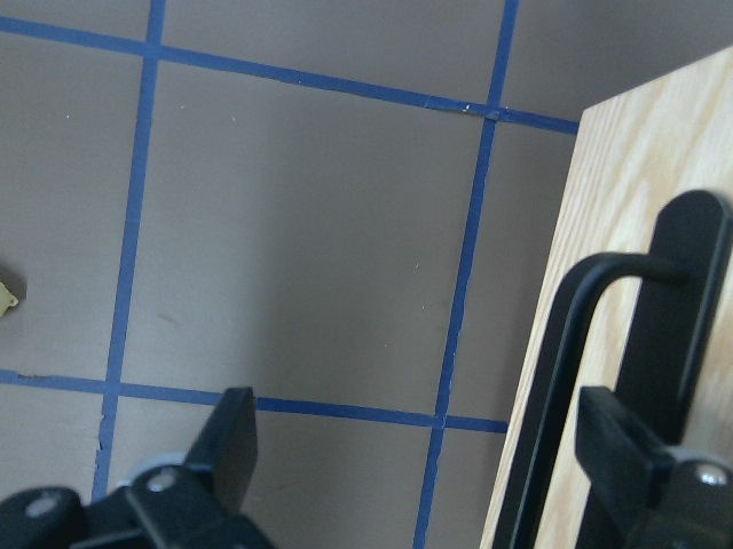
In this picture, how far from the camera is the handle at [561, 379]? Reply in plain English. In camera coordinates, the handle at [561, 379] has a depth of 140 millimeters.
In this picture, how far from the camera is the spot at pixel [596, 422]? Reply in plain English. In camera coordinates, the spot at pixel [596, 422] has a depth of 130 millimeters.
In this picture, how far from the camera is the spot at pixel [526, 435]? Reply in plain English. In camera coordinates, the spot at pixel [526, 435] has a depth of 148 millimeters.
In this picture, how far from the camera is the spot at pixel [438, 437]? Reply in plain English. In camera coordinates, the spot at pixel [438, 437] has a depth of 413 millimeters.
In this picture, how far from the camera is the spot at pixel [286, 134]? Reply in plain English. In camera coordinates, the spot at pixel [286, 134] has a depth of 381 millimeters.
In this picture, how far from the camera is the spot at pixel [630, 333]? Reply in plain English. In camera coordinates, the spot at pixel [630, 333] has a depth of 169 millimeters.
